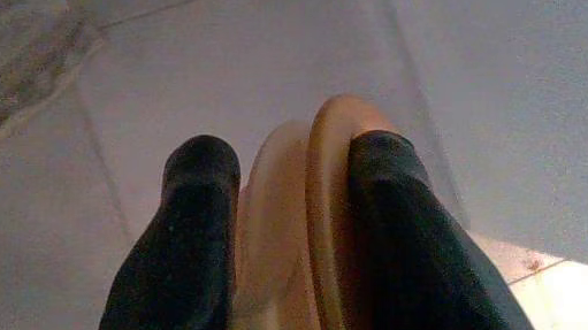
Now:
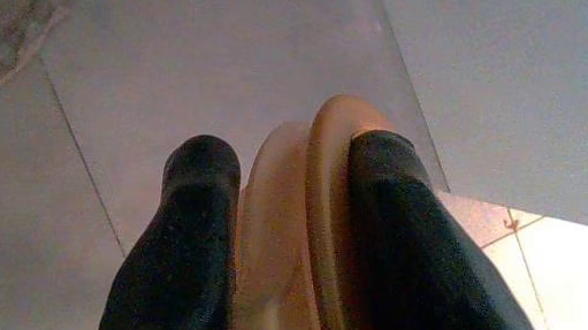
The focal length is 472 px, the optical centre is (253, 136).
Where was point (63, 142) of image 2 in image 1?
[93, 164]
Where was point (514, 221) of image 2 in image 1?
[534, 262]
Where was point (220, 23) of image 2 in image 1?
[246, 57]
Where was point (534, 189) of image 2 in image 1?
[552, 228]
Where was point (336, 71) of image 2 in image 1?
hidden
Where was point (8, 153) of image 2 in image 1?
[41, 173]
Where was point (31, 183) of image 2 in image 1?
[61, 203]
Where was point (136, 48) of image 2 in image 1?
[165, 78]
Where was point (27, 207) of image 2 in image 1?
[55, 226]
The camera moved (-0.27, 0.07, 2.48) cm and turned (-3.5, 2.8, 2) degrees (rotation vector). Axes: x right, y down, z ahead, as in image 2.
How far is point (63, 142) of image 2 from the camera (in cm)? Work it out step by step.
Match in image 1: (93, 164)
Lens distortion: small
Corrected for the turn = (93, 164) rotated by (3.5, -2.8, -2) degrees = (68, 141)
Parallax in x = 68 - 63 = 5 px, too small to triangulate
Depth by eye ≈ 68.8 cm
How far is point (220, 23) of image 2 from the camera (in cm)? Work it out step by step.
Match in image 1: (246, 57)
Lens distortion: small
Corrected for the turn = (246, 57) rotated by (3.5, -2.8, -2) degrees = (219, 28)
Parallax in y = 28 - 23 = 5 px, too small to triangulate
Depth by eye ≈ 72.0 cm
